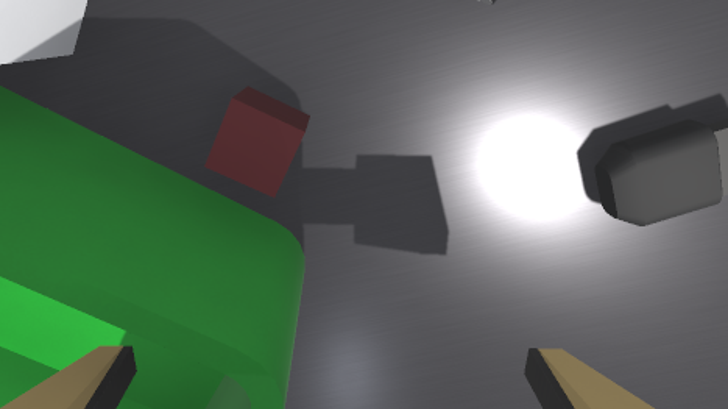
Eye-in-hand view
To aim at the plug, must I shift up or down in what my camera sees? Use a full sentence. Seen from the hand camera, aiming at the plug calls for a shift up.
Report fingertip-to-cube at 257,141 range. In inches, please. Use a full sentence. The cube at 257,141 is located 2.3 in from the end effector's fingertips.
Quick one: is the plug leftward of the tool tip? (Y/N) N
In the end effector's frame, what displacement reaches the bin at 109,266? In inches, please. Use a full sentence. Relative to the jaws and in their own frame, the bin is 1.8 in left, 1.3 in up and 0.4 in back.
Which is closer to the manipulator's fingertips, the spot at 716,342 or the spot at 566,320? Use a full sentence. The fingertips lie closer to one of the spot at 716,342 and the spot at 566,320: the spot at 566,320.
